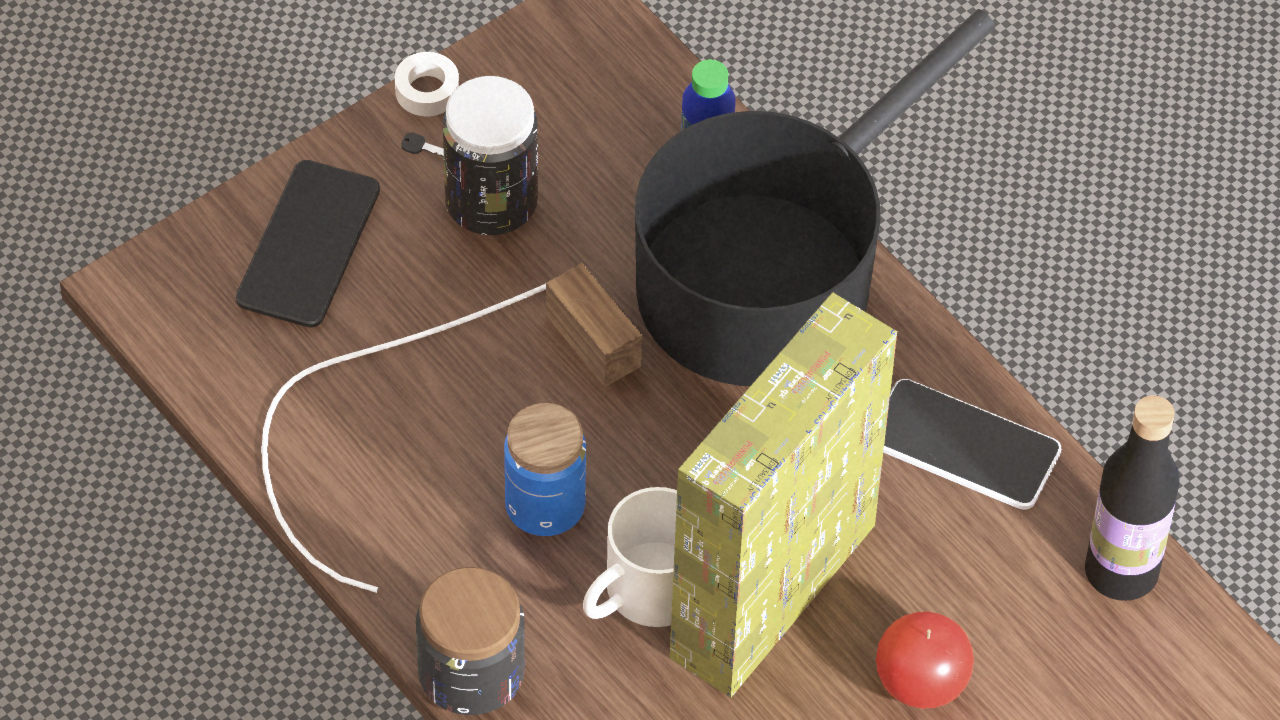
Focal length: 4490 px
Need to know how long the block seen at (593, 324) is before moving on.
(A) 0.06 metres
(B) 0.04 metres
(C) 0.10 metres
(C)
